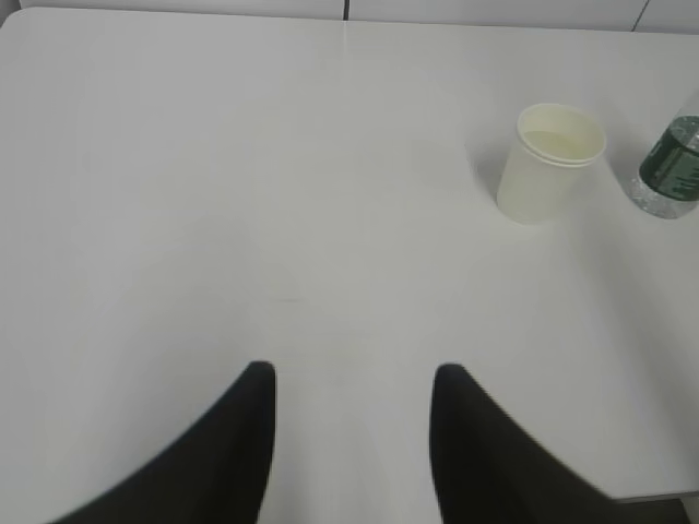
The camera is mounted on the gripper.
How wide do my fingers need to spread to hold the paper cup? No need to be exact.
A grasp on the paper cup requires a jaw opening of about 6 cm.
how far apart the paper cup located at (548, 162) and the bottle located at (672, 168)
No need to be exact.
As the crow flies, the paper cup to the bottle is 13 cm.
